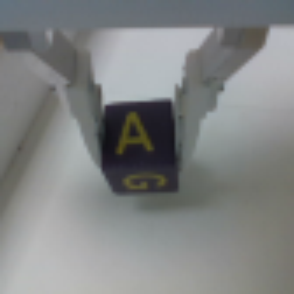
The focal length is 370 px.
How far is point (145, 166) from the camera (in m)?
0.17
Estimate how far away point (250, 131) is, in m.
0.23
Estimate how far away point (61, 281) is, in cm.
20.4
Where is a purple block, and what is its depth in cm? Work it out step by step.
Position in the image: (145, 148)
Edges: (103, 147), (173, 147)
Size in pixels = 173 - 103 = 70 px
True size ~ 3.4 cm
Depth = focal length * true size / size in pixels = 370 * 3.4 / 70 = 18.0 cm
